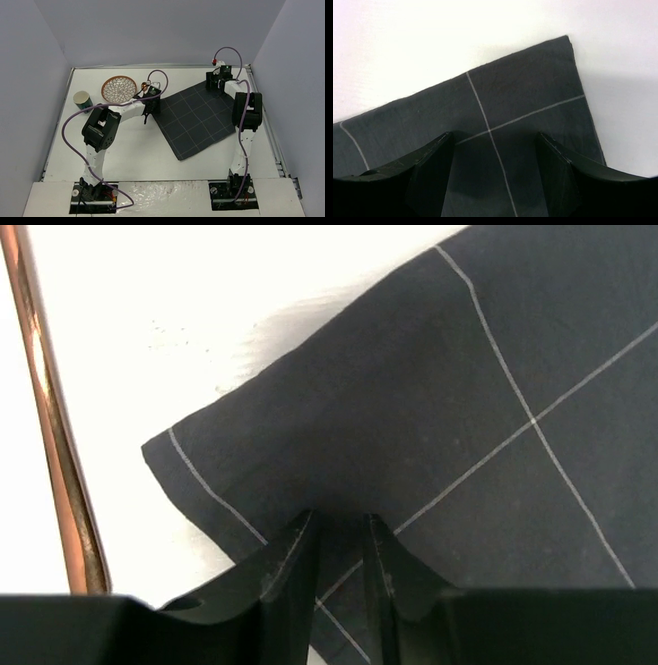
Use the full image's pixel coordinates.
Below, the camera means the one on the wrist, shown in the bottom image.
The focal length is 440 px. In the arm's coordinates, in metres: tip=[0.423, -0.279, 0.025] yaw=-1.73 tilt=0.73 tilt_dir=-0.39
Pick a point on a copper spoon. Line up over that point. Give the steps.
Copper spoon: pixel (51, 420)
Spot straight below the gripper: (340, 522)
Offset right in the picture ≈ -0.085 m
Offset up in the picture ≈ 0.034 m
Picture right, in the arm's axes = (cos(yaw), sin(yaw)) = (cos(-1.73), sin(-1.73)) = (-0.159, -0.987)
Picture up, in the arm's axes = (-sin(yaw), cos(yaw)) = (0.987, -0.159)
Move = offset right × picture right + offset up × picture up = -0.085 × (-0.159, -0.987) + 0.034 × (0.987, -0.159) = (0.047, 0.078) m
Goal = tip + move = (0.423, -0.279) + (0.047, 0.078) = (0.470, -0.201) m
Distance to move = √(0.047² + 0.078²) = 0.091 m
Lined up before the move (within 0.02 m)? 0.091 ≥ 0.02, so no
